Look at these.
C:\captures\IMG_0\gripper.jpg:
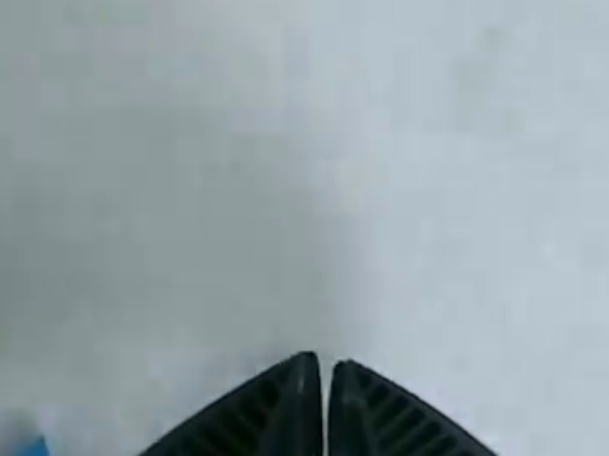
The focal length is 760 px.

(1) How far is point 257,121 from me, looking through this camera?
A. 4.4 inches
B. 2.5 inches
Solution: A
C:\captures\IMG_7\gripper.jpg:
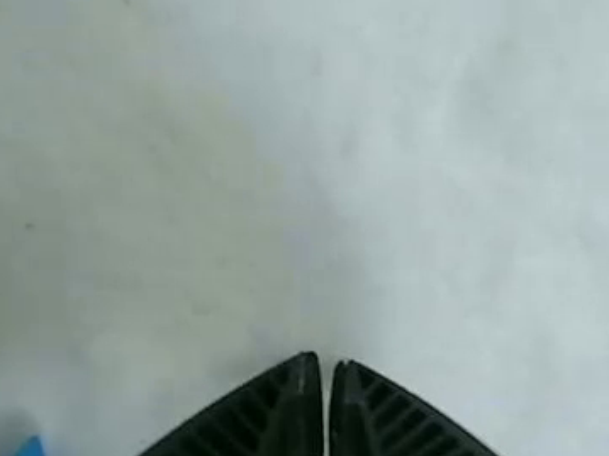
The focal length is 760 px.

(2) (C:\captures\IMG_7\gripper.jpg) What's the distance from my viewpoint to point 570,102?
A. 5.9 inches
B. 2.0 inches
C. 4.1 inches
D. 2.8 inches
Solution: C
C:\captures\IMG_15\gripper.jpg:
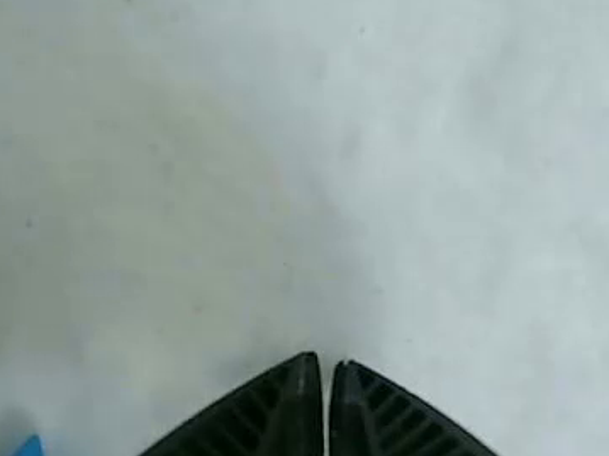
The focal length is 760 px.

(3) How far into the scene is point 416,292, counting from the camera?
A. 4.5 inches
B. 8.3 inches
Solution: A
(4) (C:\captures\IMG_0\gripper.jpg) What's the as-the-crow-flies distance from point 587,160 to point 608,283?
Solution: 0.8 inches
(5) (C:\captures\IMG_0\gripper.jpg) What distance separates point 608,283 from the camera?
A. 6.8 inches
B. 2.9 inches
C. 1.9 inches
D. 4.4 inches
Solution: D
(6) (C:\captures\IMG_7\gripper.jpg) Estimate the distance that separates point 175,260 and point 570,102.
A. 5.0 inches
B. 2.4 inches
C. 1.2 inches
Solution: B
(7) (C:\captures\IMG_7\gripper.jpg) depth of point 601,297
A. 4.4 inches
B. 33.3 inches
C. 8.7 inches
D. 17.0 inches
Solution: A
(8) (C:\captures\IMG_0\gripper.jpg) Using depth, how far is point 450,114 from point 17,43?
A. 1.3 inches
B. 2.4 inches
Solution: B
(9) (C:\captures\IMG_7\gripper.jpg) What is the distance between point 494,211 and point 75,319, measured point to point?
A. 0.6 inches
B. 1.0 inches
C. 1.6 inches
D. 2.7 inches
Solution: D
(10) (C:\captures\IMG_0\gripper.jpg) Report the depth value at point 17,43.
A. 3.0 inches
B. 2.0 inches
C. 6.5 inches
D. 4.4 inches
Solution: D
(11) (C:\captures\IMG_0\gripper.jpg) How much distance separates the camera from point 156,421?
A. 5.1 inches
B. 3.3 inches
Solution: A
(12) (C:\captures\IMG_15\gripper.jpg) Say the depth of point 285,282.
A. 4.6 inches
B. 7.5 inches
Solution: A
